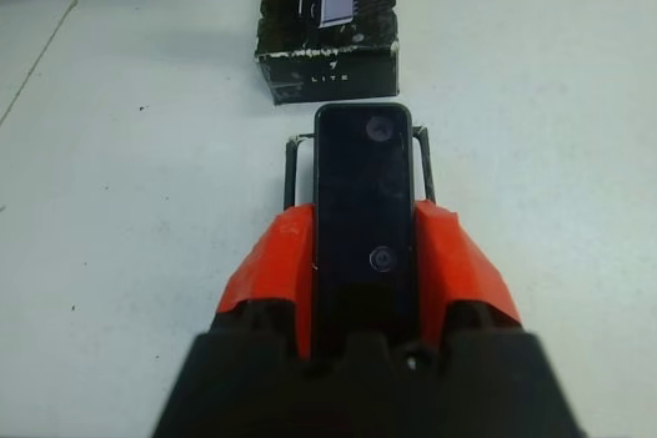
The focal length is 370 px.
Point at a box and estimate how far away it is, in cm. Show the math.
Position in the image: (326, 48)
Endpoints: (261, 13), (394, 13)
Size in the image = 394 - 261 = 133 px
Actual size ≈ 5.1 cm
Depth = focal length × actual size / size in the image = 370 × 5.1 / 133 = 14.2 cm
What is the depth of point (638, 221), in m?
0.127
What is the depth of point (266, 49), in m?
0.138
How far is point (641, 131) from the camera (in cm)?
13.8
